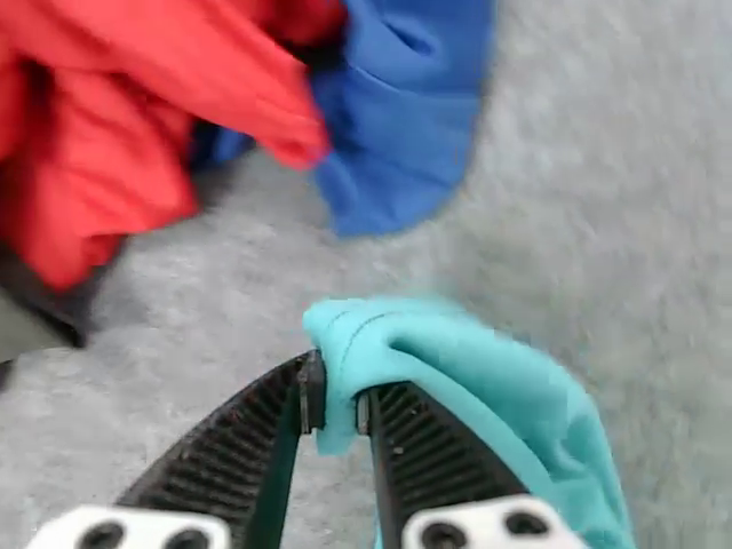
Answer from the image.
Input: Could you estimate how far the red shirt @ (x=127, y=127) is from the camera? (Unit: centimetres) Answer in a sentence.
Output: The range from the camera to the red shirt @ (x=127, y=127) is 20 centimeters.
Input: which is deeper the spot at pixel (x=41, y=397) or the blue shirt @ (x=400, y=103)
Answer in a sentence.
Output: Of the spot at pixel (x=41, y=397) and the blue shirt @ (x=400, y=103), the more remote from the camera is the spot at pixel (x=41, y=397).
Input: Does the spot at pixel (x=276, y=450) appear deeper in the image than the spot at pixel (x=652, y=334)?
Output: No.
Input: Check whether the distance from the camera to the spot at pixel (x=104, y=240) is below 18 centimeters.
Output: No.
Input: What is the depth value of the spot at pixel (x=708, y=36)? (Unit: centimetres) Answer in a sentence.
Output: In camera coordinates, the spot at pixel (x=708, y=36) has a depth of 23 centimeters.
